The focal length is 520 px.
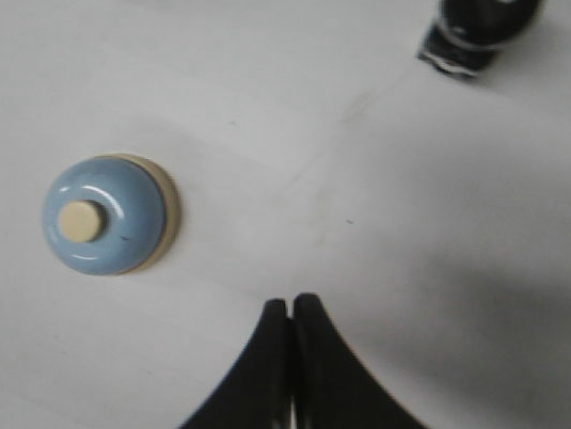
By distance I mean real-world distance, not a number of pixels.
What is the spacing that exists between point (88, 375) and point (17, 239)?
83mm

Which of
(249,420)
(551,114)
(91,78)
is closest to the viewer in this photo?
(249,420)

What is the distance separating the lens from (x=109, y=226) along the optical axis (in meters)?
0.24

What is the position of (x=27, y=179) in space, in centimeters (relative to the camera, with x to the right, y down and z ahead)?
(-13.9, -1.9, 28.5)

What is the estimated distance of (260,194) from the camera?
268 millimetres

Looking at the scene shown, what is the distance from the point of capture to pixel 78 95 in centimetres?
27.8

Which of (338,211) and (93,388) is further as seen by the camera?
(93,388)

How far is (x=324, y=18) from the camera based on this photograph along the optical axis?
0.839 ft

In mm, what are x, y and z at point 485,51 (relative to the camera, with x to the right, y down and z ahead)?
(77, -63, 202)

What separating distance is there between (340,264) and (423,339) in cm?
5.5

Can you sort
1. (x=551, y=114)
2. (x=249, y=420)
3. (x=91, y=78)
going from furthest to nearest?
1. (x=91, y=78)
2. (x=551, y=114)
3. (x=249, y=420)

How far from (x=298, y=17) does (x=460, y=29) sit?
9.4 centimetres

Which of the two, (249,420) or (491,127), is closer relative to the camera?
(249,420)

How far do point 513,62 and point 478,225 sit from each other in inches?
3.10

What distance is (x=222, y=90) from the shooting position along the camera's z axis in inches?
10.47

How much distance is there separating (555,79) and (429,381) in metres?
0.16

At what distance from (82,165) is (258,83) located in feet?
0.31

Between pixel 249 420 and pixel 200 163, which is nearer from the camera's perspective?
pixel 249 420

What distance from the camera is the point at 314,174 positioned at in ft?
0.86

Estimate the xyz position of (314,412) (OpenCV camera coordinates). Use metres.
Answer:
(0.004, 0.027, 0.074)

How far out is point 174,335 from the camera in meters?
0.28

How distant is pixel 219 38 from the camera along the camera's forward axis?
0.865ft

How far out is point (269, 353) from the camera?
0.09 metres
